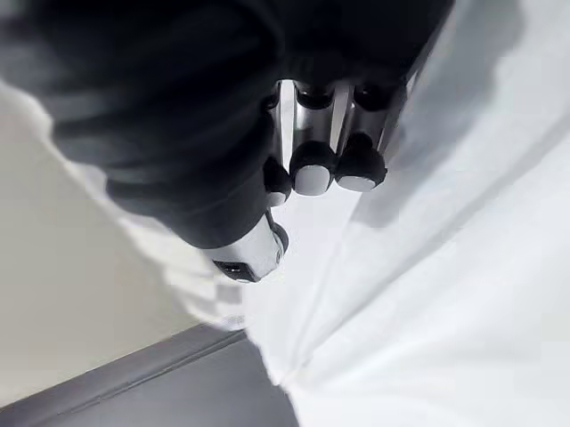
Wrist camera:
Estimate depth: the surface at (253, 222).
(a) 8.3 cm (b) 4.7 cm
(a) 8.3 cm
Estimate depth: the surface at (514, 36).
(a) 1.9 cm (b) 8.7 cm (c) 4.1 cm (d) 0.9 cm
(b) 8.7 cm
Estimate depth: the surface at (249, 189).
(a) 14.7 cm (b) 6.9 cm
(b) 6.9 cm
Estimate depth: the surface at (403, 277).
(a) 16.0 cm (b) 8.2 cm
(a) 16.0 cm
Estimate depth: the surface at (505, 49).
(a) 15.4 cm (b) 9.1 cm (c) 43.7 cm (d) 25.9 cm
(b) 9.1 cm
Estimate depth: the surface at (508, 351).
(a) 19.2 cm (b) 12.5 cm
(b) 12.5 cm
